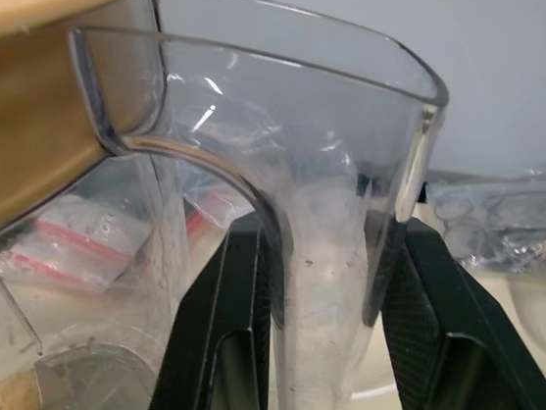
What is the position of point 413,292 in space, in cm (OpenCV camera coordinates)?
(2.5, 1.5, 6.9)

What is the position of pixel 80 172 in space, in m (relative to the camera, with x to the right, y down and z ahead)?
(-0.034, -0.006, 0.067)

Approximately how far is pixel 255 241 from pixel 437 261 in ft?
0.117

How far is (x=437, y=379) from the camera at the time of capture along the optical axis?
6.5 cm

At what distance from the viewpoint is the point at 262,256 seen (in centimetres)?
6.9

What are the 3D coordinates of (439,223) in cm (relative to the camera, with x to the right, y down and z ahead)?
(18.5, 2.0, 43.6)

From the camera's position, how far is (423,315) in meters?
0.066

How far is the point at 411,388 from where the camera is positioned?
7.3 centimetres

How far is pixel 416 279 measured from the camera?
6.9 centimetres

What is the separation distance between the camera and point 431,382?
6.6 centimetres

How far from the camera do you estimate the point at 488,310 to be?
2.70 inches

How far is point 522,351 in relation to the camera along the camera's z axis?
0.064 metres

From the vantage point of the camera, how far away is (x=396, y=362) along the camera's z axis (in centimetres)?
7.9
